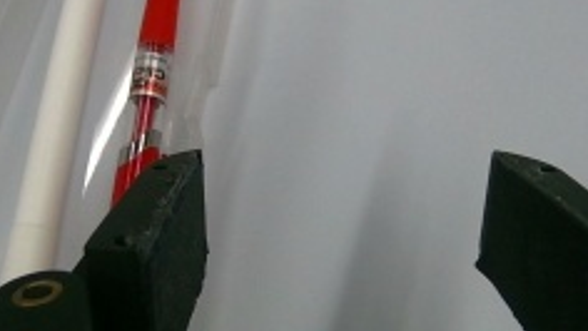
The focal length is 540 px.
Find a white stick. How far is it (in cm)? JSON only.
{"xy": [48, 170], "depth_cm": 15.6}
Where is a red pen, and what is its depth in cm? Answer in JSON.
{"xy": [150, 78], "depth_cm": 16.9}
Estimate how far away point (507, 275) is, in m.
0.09
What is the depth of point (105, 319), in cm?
7.2
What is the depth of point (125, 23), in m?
0.19
